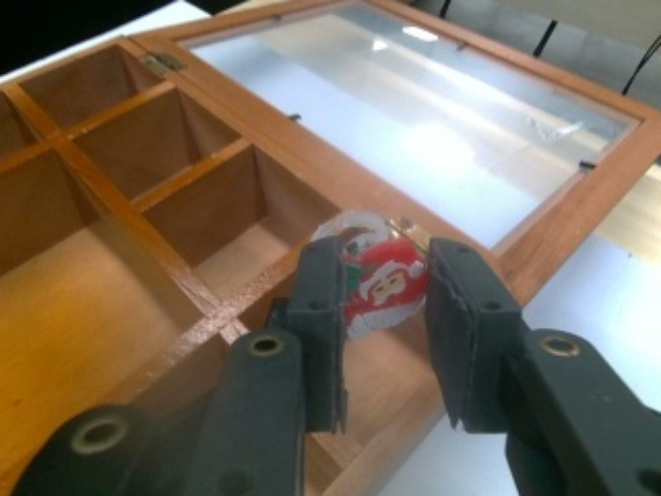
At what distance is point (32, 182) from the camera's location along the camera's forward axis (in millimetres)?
204

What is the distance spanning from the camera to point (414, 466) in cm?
16.1

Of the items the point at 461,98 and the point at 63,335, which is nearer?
the point at 63,335

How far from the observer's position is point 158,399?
13.8 centimetres

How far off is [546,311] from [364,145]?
131 millimetres

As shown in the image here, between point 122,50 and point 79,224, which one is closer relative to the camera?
point 79,224

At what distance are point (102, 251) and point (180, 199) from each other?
0.227 feet

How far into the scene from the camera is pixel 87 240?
9.09 inches

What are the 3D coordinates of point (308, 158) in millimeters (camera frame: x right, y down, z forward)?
(-9, -38, 192)

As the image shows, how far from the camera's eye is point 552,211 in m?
0.181

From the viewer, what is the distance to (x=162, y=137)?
0.779ft

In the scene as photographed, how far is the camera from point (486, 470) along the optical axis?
15.9 cm

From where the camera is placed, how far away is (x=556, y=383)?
57 mm

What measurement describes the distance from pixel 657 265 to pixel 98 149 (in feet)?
0.954

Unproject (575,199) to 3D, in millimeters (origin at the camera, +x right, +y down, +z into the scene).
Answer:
(105, -21, 188)

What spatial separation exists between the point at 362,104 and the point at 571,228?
151 mm

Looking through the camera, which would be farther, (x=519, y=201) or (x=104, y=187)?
(x=519, y=201)

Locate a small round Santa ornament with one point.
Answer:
(383, 288)
